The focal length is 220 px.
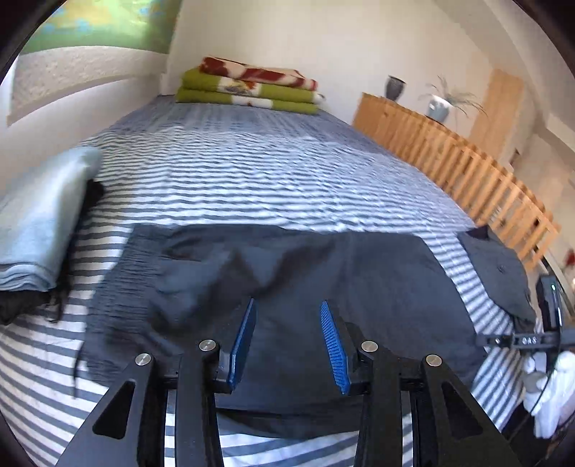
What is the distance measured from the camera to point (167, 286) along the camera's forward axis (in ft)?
0.77

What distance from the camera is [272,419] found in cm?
15.1

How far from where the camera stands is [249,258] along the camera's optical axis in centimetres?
30.4

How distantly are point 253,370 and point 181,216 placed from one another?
0.28 m

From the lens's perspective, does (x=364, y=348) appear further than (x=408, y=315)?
No

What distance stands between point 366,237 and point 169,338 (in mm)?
347

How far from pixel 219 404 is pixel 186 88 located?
1.66 meters

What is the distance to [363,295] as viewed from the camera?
28.9 cm

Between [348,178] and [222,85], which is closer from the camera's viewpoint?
[348,178]

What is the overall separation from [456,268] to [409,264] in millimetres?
187

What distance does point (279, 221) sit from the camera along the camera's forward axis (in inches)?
15.70

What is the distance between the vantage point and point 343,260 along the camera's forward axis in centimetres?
33.5

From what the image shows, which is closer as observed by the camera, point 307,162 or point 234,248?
point 234,248

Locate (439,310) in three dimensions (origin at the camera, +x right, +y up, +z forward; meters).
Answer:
(0.250, -0.112, 0.286)

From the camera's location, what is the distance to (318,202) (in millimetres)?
485

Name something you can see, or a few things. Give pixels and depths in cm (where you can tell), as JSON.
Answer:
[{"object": "black garment", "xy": [21, 305]}, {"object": "wooden slatted rail", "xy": [467, 168], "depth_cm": 71.8}, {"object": "striped bed cover", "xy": [251, 161], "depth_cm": 57.0}]

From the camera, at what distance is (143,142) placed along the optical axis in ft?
1.91

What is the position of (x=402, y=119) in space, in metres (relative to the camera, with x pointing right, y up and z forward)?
(0.710, 0.761, 1.068)
